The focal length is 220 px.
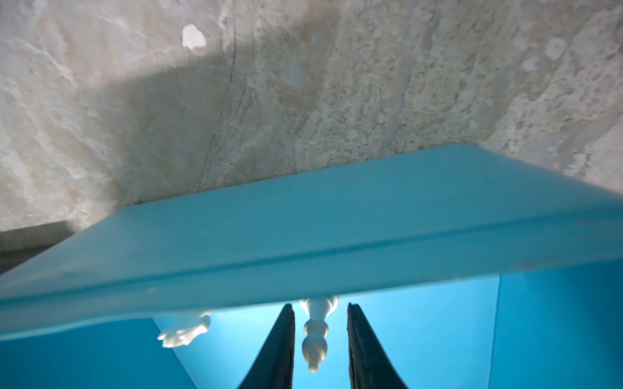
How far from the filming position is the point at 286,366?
7.4 cm

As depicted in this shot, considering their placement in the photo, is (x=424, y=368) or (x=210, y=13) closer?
(x=210, y=13)

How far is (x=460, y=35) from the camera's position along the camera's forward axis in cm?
7.2

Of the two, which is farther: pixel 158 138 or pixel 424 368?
pixel 424 368

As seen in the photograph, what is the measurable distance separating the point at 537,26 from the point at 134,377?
0.218 metres

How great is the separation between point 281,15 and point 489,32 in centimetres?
6.8

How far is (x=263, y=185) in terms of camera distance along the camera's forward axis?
0.288 feet

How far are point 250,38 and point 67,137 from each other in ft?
0.297

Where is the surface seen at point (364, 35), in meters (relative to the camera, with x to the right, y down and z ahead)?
(0.015, -0.049, 0.074)

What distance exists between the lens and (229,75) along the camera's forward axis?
0.266 ft

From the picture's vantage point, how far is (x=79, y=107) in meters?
0.089

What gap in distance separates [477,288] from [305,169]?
96 mm

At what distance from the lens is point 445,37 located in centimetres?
7.3

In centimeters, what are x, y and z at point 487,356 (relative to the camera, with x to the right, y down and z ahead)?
(9.1, 8.4, 11.9)

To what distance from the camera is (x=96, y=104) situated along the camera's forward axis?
8.8 cm

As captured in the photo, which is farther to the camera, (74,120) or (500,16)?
(74,120)

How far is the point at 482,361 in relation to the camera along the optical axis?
121 mm
